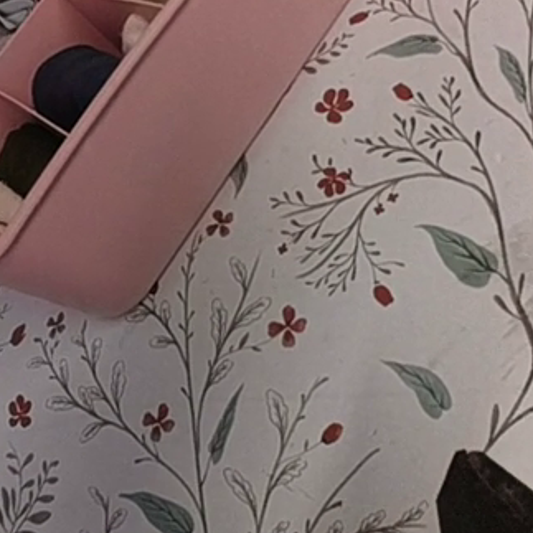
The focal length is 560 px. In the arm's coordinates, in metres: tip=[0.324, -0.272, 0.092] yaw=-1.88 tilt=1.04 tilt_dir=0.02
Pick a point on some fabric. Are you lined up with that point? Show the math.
Fabric: at (337, 287)
Spot straight below the gripper: (344, 487)
Offset right in the image ≈ 0.003 m
Offset up in the image ≈ 0.069 m
Image right, in the arm's axes = (cos(yaw), sin(yaw)) = (cos(-1.88), sin(-1.88)) = (-0.304, -0.953)
Image up, in the arm's axes = (-sin(yaw), cos(yaw)) = (0.953, -0.304)
Move = offset right * image right + offset up * image up = 0.003 * (-0.304, -0.953) + 0.069 * (0.953, -0.304) = (0.065, -0.024) m
Goal = tip + move = (0.324, -0.272) + (0.065, -0.024) = (0.389, -0.296) m
Length of the move = sqrt(0.065^2 + (-0.024)^2) = 0.069 m
Lined up (within 0.02 m)? 0.069 >= 0.02, so no
